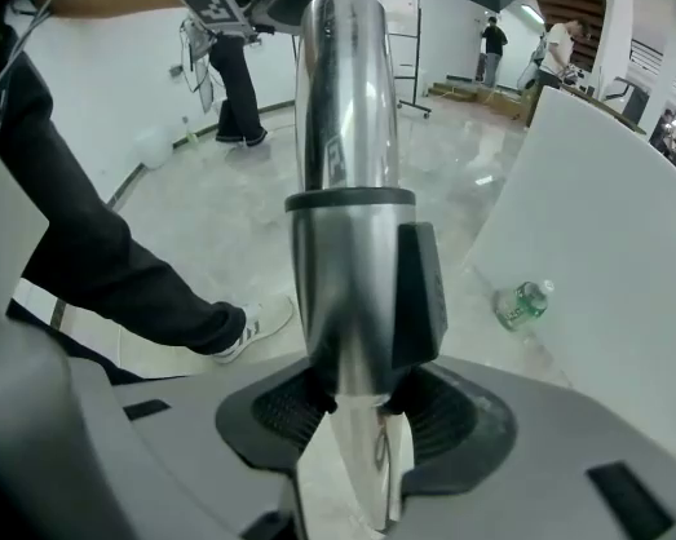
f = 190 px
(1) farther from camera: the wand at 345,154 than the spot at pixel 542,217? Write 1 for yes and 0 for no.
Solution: 0
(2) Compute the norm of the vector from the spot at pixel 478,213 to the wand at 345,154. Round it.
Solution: They're about 93 cm apart.
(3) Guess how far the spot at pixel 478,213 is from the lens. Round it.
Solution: 72 cm, roughly.
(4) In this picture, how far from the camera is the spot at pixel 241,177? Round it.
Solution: I'd say 113 cm.
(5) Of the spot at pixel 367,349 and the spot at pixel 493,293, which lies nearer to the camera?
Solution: The spot at pixel 367,349, by the look of it.
